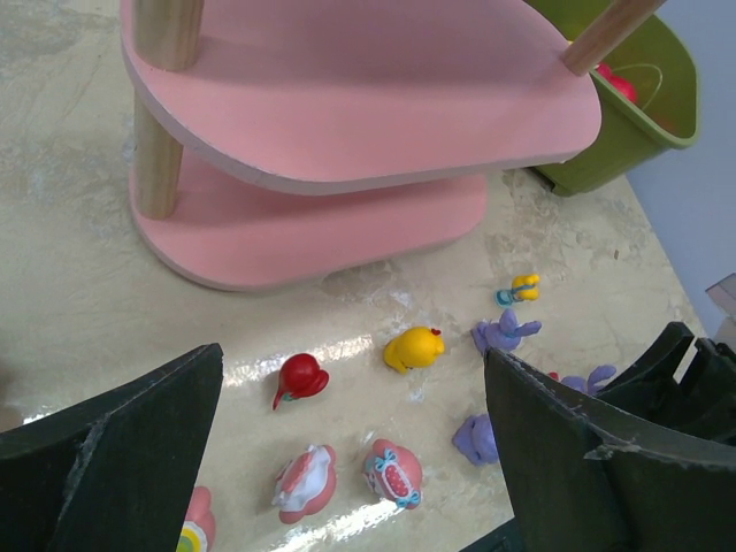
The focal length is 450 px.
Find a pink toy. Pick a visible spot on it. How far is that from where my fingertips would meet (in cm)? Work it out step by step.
Where the fingertips would meet: at (350, 353), depth ≈ 14.8 cm
Pink toy: at (307, 480), depth ≈ 31.1 cm
Ahead = object depth - fingertip depth = 31.1 - 14.8 = 16.3 cm
Right of the fingertips ≈ -3.9 cm
Down from the fingertips ≈ 11.5 cm
Total distance = sqrt(ahead^2 + right^2 + down^2) = sqrt(16.3^2 + (-3.9)^2 + 11.5^2) = 20.3 cm
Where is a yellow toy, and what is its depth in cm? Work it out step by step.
Position in the image: (418, 347)
Edge pixels: (408, 330), (419, 367)
Size in pixels = sqrt((419 - 408)^2 + (367 - 330)^2) = 39 px
Real size ≈ 3.5 cm
Depth = focal length * real size / size in pixels = 450 * 3.5 / 39 = 40.4 cm
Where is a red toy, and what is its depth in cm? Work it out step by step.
Position in the image: (303, 378)
Edge pixels: (288, 358), (303, 397)
Size in pixels = sqrt((303 - 288)^2 + (397 - 358)^2) = 42 px
Real size ≈ 3.2 cm
Depth = focal length * real size / size in pixels = 450 * 3.2 / 42 = 34.3 cm
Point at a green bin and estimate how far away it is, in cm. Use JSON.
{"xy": [652, 58], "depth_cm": 68.1}
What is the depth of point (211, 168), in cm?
39.8
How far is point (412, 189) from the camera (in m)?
0.50
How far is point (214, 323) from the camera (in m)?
0.38
